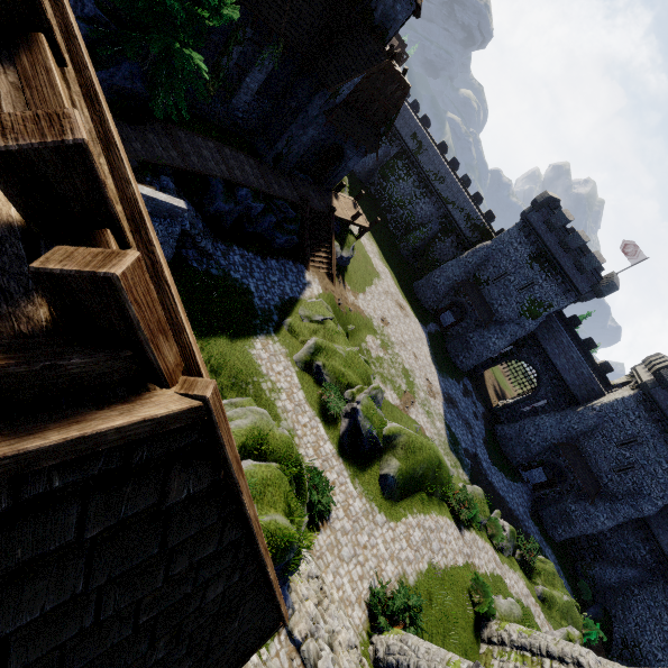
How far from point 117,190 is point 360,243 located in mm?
38603

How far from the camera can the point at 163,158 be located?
16.2 m

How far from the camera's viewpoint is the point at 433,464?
810 inches

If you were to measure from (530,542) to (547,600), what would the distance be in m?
3.42

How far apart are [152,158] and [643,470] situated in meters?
45.8

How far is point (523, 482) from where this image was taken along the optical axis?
129ft

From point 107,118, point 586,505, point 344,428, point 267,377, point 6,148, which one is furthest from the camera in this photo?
point 586,505

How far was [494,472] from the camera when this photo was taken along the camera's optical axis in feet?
115

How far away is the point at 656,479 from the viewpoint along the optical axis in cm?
3314

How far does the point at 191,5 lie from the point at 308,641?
2269 cm

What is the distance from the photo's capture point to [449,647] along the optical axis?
50.9 ft

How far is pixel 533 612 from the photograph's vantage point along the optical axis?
23.5m

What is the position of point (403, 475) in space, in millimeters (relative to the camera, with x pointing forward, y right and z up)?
(18265, 3510, -7133)

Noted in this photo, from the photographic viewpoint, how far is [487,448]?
36753 millimetres

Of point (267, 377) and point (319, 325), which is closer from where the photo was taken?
point (267, 377)

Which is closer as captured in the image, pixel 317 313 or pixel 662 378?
pixel 317 313

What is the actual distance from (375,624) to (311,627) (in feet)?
13.9

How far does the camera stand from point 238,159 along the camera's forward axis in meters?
21.0

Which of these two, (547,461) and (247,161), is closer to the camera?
(247,161)

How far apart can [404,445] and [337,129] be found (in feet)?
62.6

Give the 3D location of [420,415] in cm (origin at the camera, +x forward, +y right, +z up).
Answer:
(2955, 708, -670)

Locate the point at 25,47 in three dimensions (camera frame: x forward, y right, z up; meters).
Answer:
(1.72, -1.50, 1.39)

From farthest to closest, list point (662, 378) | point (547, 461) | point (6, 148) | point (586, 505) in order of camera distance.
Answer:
point (547, 461), point (586, 505), point (662, 378), point (6, 148)
